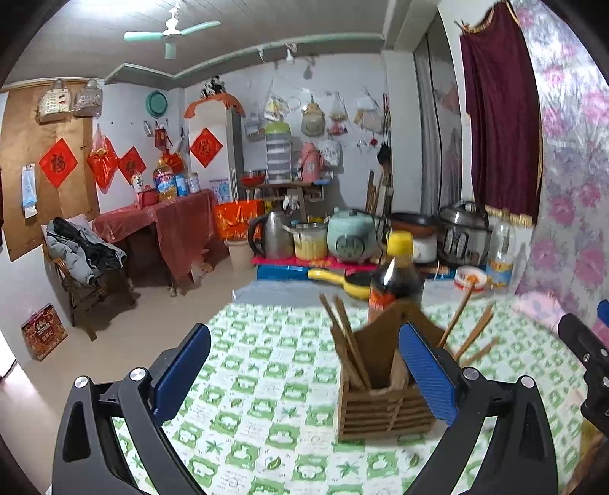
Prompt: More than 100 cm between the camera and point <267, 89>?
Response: yep

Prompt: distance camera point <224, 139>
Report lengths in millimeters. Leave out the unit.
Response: 2051

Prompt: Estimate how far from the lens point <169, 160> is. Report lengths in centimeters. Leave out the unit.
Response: 224.3

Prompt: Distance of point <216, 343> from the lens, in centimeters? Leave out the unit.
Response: 48.9

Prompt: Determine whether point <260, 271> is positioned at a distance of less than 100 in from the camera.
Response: yep

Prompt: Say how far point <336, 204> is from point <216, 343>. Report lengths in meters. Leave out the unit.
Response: 2.190

